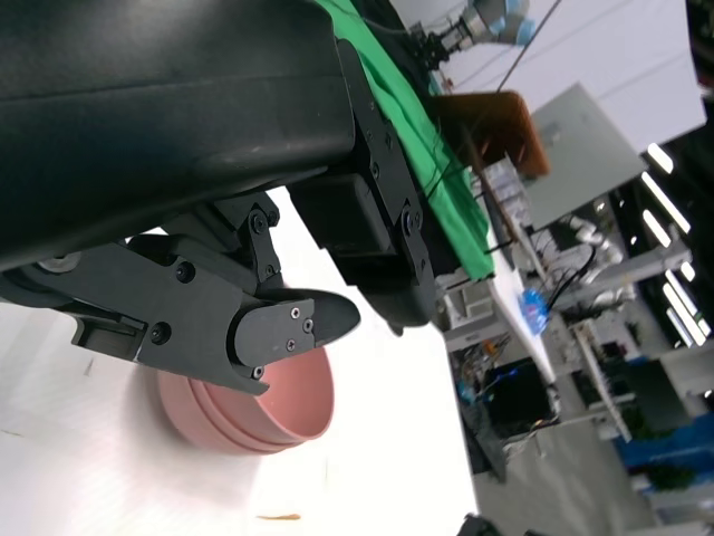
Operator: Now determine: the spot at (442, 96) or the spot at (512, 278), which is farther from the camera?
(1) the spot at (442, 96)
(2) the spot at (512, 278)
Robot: 2
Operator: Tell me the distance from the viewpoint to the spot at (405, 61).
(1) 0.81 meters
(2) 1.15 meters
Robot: 2
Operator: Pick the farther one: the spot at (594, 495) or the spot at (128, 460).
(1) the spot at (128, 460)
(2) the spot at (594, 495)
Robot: 2
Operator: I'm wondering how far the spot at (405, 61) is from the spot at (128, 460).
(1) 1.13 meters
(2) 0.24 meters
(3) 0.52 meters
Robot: 1
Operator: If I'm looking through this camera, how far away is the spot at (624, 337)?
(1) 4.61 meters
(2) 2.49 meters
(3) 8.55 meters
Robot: 1
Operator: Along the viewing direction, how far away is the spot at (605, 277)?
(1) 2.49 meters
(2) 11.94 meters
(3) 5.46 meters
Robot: 1
